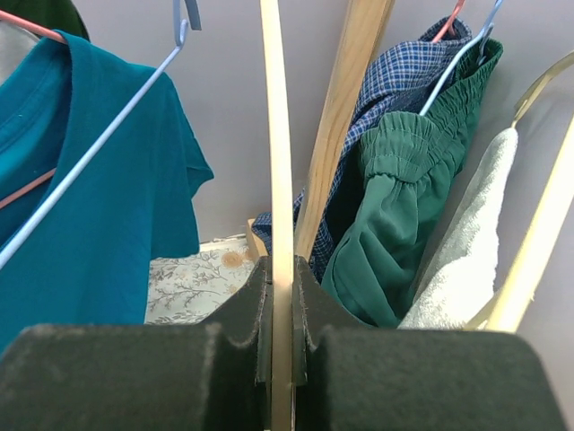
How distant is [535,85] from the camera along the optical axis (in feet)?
1.213

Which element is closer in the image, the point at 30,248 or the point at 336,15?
the point at 30,248

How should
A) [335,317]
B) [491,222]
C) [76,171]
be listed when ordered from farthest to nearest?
1. [491,222]
2. [76,171]
3. [335,317]

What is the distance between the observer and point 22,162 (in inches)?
8.13

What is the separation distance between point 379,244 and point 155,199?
0.239 meters

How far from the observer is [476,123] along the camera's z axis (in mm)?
429

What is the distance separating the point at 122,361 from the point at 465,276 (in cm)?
22.9

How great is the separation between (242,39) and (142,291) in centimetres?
33.7

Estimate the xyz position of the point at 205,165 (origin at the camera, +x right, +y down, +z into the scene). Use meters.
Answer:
(-0.107, -0.071, 0.464)

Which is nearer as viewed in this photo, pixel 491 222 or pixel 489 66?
pixel 491 222

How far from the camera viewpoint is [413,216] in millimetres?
286

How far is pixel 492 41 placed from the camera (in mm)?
393

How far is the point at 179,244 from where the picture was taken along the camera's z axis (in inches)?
17.68

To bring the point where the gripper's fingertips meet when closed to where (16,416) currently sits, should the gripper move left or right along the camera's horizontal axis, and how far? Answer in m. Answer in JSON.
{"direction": "left", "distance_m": 0.022}

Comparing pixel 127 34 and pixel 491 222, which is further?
pixel 127 34

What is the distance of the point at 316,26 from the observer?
47.3cm

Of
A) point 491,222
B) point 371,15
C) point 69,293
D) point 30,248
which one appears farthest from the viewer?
point 69,293

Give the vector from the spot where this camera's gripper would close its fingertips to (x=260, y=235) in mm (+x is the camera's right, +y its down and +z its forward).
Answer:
(-48, 11, 504)

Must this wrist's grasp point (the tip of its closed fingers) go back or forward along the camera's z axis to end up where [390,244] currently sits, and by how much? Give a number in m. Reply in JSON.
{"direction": "forward", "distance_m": 0.133}

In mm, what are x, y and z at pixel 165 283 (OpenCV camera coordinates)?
(-214, 112, 617)

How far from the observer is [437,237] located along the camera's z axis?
0.456m

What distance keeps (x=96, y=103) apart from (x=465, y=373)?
0.272 metres

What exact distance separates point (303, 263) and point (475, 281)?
0.139m

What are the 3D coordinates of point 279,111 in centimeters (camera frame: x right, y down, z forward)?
(-0.3, -3.5, 11.3)

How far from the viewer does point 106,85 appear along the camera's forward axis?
0.243 meters

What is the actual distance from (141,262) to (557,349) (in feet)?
1.569

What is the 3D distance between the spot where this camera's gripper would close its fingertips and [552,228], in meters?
0.118
